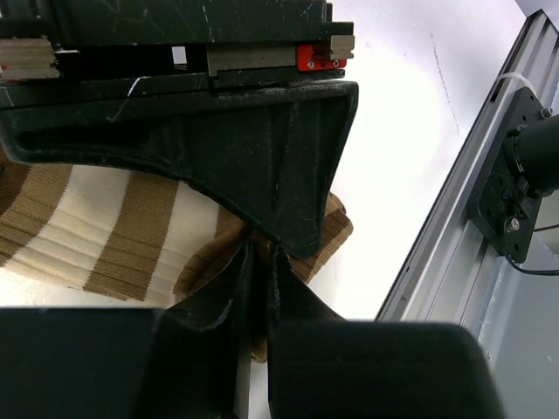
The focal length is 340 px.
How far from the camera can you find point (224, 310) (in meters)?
0.077

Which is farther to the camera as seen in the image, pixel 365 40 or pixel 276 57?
pixel 365 40

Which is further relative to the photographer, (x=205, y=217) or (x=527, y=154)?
(x=527, y=154)

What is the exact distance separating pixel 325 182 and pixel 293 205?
1.5cm

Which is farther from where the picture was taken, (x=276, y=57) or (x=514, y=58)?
(x=514, y=58)

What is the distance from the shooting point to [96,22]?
0.067m

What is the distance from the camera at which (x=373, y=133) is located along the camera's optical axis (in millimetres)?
245

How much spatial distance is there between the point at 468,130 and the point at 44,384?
35.0cm

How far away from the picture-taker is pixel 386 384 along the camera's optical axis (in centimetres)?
2.9

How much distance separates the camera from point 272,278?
10.3cm

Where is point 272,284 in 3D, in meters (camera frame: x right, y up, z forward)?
(-0.002, -0.021, 0.099)

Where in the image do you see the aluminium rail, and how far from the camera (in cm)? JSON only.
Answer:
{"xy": [448, 222], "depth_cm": 25.9}

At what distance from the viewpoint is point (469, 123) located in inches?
12.25

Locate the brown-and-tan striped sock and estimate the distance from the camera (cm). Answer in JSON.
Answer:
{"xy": [113, 236], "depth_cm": 14.8}

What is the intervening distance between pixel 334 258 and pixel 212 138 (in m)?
0.124

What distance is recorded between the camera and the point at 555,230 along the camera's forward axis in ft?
1.135

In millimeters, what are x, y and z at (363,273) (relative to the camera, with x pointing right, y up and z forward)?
(53, -38, 210)

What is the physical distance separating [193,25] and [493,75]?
38.8 centimetres

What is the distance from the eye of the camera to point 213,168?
0.107m
